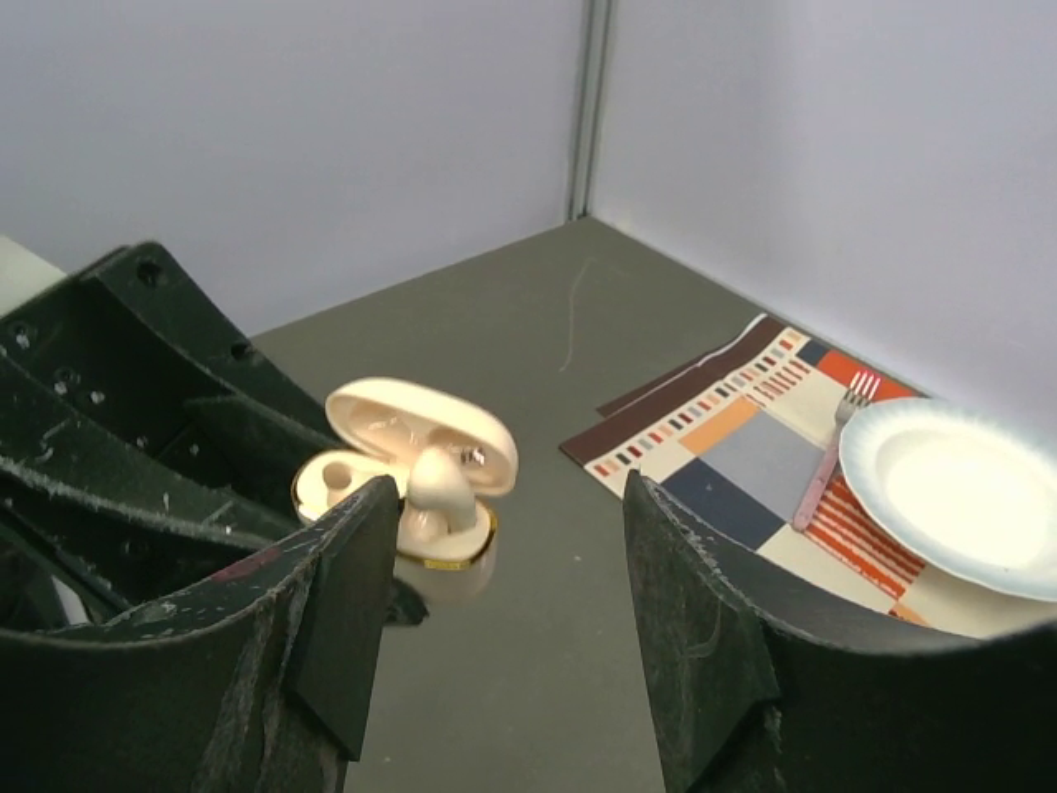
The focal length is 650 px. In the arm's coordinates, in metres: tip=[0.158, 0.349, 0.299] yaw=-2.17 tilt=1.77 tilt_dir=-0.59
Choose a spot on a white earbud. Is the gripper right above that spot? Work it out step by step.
White earbud: at (441, 503)
Spot straight below the gripper: (509, 525)
Error right in the image ~ -0.016 m
Error up in the image ~ -0.003 m
Image right, in the arm's axes = (cos(yaw), sin(yaw)) = (cos(-2.17), sin(-2.17)) = (-0.564, -0.826)
Image up, in the arm's axes = (-sin(yaw), cos(yaw)) = (0.826, -0.564)
Move = error right * image right + error up * image up = -0.016 * (-0.564, -0.826) + (-0.003) * (0.826, -0.564) = (0.007, 0.015) m
New position = tip + move = (0.158, 0.349) + (0.007, 0.015) = (0.165, 0.364) m
Distance to move = sqrt(0.007**2 + 0.015**2) = 0.017 m
Lined up (within 0.02 m)? 0.017 < 0.02, so yes
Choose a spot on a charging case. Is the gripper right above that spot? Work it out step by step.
Charging case: at (390, 420)
Spot straight below the gripper: (509, 525)
Error right in the image ~ -0.032 m
Error up in the image ~ 0.022 m
Image right, in the arm's axes = (cos(yaw), sin(yaw)) = (cos(-2.17), sin(-2.17)) = (-0.564, -0.826)
Image up, in the arm's axes = (-sin(yaw), cos(yaw)) = (0.826, -0.564)
Move = error right * image right + error up * image up = -0.032 * (-0.564, -0.826) + 0.022 * (0.826, -0.564) = (0.036, 0.014) m
New position = tip + move = (0.158, 0.349) + (0.036, 0.014) = (0.194, 0.363) m
Distance to move = sqrt(0.036**2 + 0.014**2) = 0.039 m
Lined up (within 0.02 m)? 0.039 >= 0.02, so no
